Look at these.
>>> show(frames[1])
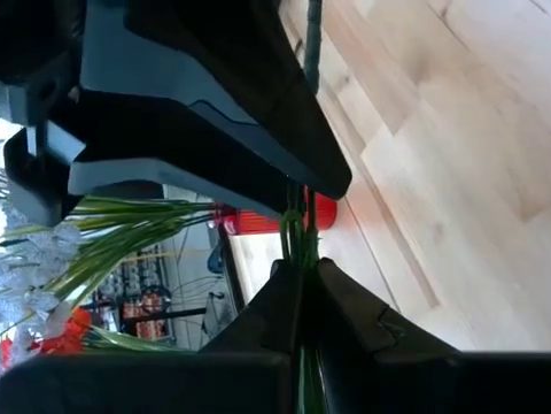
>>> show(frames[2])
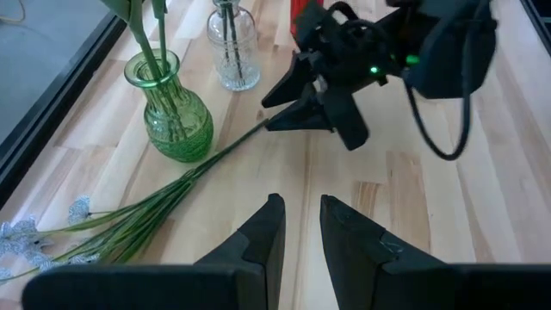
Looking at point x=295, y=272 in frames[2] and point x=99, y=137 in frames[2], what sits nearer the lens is point x=295, y=272 in frames[2].
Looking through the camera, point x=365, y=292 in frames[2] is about 63 mm away.
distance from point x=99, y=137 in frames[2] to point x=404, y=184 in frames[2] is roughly 402 mm
